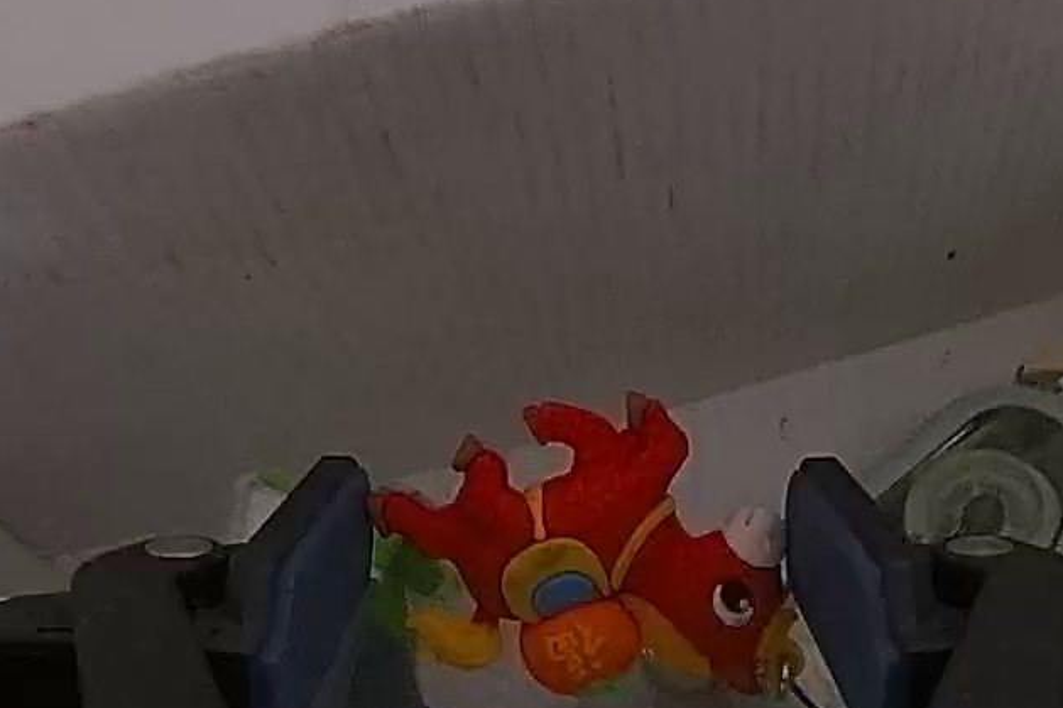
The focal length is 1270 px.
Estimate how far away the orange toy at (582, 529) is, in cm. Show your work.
True size ≈ 3.4 cm
Endpoints: (571, 406), (596, 684)
Size in the image = √((596 - 571)² + (684 - 406)²) = 279 px
Depth = focal length · true size / size in the image = 1270 · 3.4 / 279 = 15.5 cm
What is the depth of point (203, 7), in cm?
30.9
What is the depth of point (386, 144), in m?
0.164
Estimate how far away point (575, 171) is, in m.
0.176
